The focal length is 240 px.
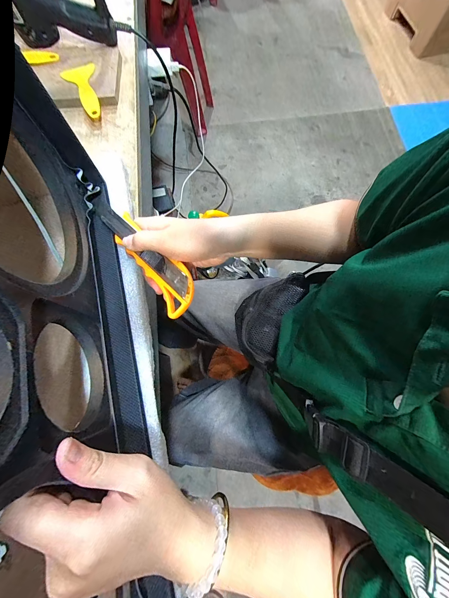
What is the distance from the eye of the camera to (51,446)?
13.6cm

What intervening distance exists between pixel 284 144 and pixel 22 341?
1.656 m

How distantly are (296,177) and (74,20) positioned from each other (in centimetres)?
121.7

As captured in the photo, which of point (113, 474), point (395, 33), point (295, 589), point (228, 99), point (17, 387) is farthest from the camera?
point (395, 33)

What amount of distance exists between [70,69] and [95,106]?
8.6 centimetres

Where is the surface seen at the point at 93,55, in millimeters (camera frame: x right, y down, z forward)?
(-221, -409, 409)

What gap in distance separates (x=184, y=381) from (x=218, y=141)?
1356 millimetres

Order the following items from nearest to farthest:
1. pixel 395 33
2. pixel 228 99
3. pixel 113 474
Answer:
pixel 113 474 → pixel 228 99 → pixel 395 33

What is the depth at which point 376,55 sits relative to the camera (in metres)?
1.696

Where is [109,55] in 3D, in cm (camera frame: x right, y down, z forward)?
(-19.7, -41.8, 41.7)

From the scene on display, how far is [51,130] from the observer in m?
0.229

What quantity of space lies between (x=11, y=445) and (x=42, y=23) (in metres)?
0.644

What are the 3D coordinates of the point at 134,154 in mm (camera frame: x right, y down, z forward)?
(-136, -218, 366)

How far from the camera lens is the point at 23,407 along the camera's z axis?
0.127 meters

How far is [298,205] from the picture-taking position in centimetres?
134.3

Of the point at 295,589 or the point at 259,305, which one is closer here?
the point at 295,589

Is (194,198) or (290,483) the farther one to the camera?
(194,198)

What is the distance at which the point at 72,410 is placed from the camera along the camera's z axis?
0.226 metres

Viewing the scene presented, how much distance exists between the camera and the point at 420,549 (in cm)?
15.8

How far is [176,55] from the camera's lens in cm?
109.8

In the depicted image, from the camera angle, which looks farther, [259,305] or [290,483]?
[290,483]

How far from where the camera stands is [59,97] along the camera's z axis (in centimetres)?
38.8

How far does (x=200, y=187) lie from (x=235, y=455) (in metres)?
1.308
